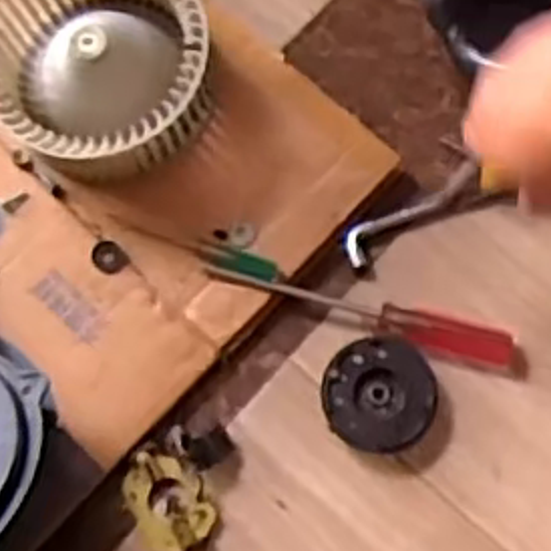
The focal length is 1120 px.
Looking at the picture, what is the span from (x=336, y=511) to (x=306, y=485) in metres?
0.02

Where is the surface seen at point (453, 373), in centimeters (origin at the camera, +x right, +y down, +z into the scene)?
(11.2, 6.1, 71.1)

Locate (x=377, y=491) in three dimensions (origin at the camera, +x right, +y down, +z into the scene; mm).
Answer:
(62, 131, 693)

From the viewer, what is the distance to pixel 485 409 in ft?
2.31

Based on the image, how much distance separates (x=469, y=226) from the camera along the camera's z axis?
0.73 m

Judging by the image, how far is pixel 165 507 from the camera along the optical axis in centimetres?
69.3

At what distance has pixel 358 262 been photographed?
726 millimetres

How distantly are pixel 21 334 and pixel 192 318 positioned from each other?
4.21 inches

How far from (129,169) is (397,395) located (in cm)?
22.5

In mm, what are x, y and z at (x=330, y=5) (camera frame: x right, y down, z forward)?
(39, -193, 788)

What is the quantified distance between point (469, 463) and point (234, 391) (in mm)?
152

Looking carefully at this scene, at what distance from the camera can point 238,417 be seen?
0.71 metres

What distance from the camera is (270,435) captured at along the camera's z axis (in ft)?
2.31

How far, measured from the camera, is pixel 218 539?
2.267 ft

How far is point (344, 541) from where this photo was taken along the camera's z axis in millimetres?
688

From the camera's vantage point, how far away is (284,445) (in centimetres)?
70.3

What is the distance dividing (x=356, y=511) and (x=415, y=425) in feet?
0.21

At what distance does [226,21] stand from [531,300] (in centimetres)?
28.0
